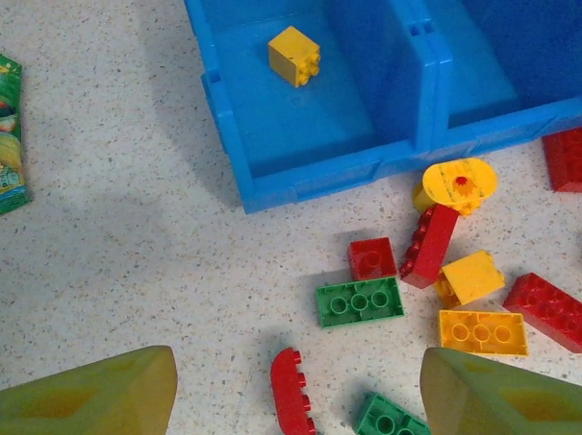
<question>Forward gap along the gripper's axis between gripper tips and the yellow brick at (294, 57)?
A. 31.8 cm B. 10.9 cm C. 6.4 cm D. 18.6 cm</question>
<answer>A.</answer>
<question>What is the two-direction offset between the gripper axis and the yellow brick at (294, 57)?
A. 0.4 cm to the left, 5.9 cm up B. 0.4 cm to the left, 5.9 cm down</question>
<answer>A.</answer>
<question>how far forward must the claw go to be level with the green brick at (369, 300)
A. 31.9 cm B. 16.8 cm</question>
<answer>B.</answer>
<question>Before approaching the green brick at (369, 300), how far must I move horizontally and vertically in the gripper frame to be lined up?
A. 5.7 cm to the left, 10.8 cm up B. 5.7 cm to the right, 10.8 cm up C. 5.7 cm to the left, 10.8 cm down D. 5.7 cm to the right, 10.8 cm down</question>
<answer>D.</answer>
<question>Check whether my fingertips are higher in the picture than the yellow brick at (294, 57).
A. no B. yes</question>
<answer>A.</answer>
